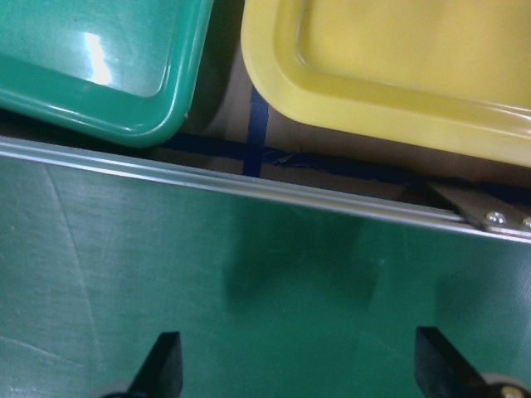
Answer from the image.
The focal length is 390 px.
Looking at the wrist feed, should the fingers be moved up or down to point at the green tray at (104, 70)?

up

Estimate how far the green tray at (104, 70) sits to the left or right of the gripper tips. In cm, please. No need to be exact. Digits only. Use signs: + is right.

-10

How far forward along the gripper's axis does the green tray at (104, 70) sit relative to the gripper's fingertips in cm? No need to be exact. Digits only.

5

